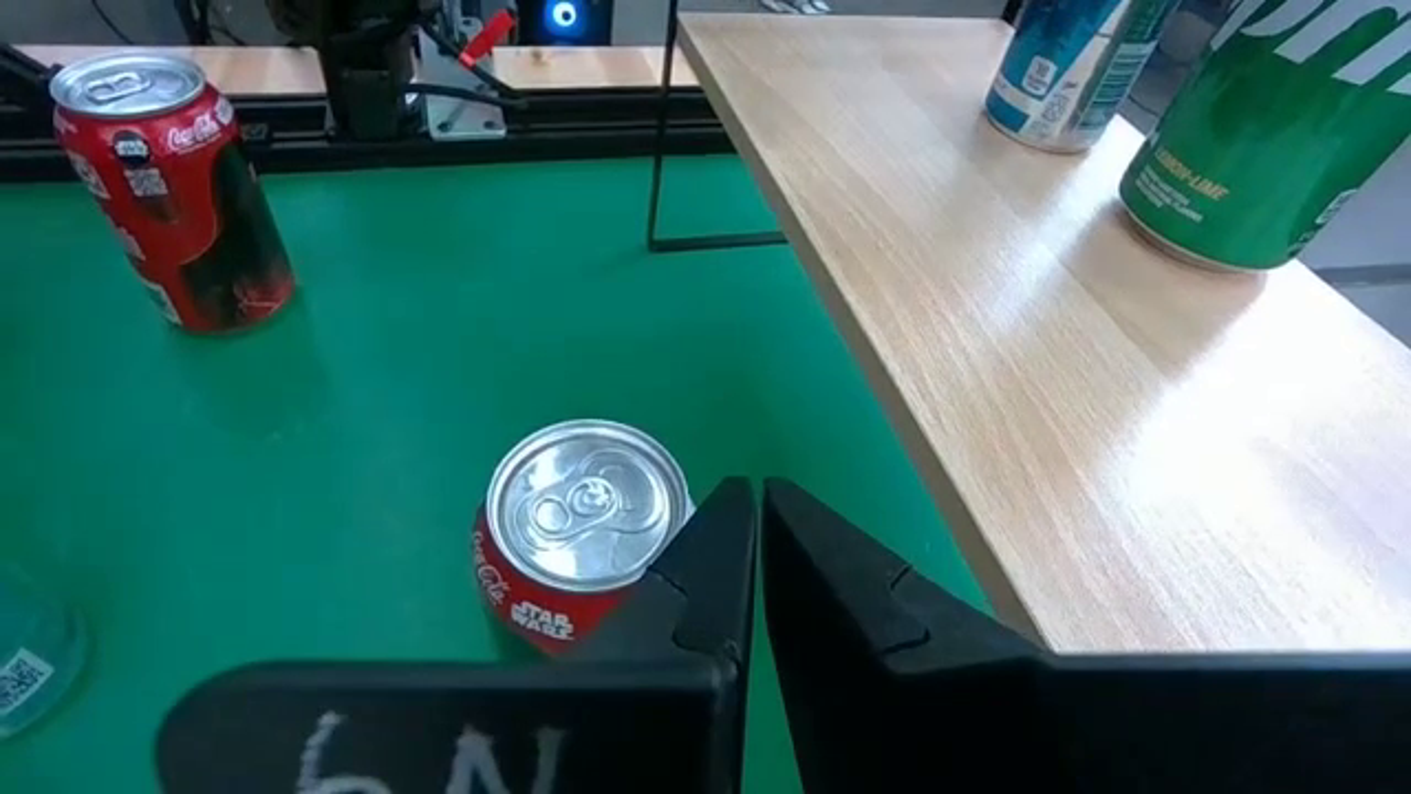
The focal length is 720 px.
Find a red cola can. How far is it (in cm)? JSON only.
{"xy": [585, 510], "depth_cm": 19.2}
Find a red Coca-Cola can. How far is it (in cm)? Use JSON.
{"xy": [144, 120], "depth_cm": 29.0}
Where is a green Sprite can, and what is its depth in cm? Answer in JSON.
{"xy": [1286, 122], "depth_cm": 21.8}
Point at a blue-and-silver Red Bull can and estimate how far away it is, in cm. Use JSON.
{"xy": [1085, 40], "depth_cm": 27.8}
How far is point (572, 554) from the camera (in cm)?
18.3
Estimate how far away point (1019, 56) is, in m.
0.300
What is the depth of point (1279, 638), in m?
0.164
